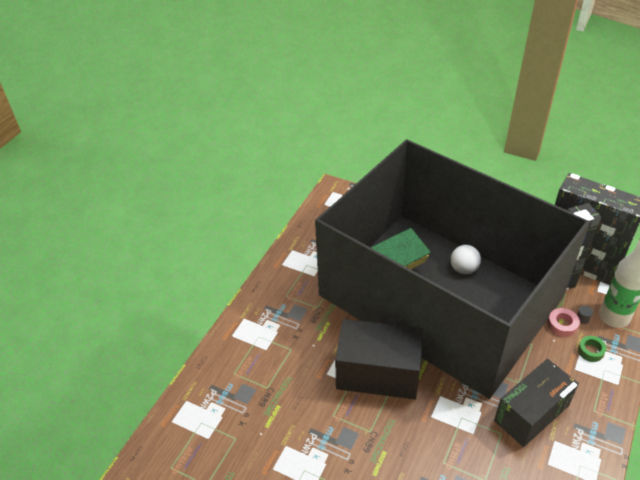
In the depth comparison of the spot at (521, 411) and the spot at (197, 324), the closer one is the spot at (521, 411).
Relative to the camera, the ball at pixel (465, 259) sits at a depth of 4.7ft.
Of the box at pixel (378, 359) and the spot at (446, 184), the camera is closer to the box at pixel (378, 359).
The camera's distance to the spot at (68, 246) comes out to 9.2ft.
